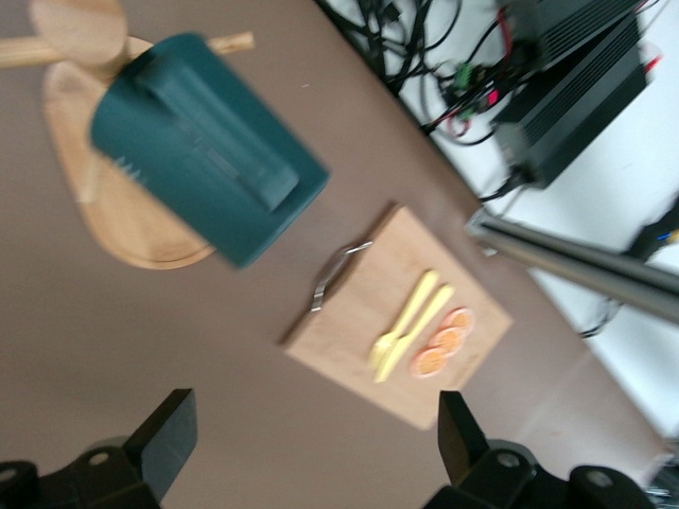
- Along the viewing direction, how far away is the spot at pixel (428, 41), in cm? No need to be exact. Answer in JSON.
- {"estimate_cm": 49}
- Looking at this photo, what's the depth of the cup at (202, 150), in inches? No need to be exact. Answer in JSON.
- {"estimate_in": 7}
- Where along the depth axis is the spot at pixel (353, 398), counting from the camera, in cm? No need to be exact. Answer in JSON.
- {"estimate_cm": 62}
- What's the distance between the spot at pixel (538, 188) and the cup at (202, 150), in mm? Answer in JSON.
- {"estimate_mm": 543}
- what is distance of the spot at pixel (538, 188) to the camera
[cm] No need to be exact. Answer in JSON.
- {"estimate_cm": 59}
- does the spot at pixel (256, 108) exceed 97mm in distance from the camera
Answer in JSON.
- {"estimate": true}
